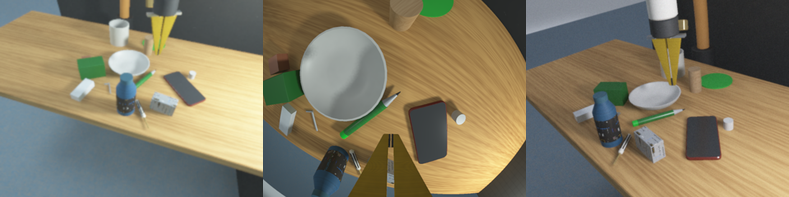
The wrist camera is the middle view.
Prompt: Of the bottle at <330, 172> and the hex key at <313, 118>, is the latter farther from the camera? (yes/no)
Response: Yes.

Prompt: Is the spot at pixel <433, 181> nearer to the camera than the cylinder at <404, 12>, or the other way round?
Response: Should be the cylinder at <404, 12>.

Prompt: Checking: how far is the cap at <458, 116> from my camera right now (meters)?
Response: Its depth is about 0.200 m.

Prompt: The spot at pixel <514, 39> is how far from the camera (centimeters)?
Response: 33.7 cm or so.

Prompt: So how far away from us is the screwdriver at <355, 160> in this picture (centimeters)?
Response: Around 23.1 cm.

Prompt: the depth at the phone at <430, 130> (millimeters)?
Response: Looks like 219 mm.

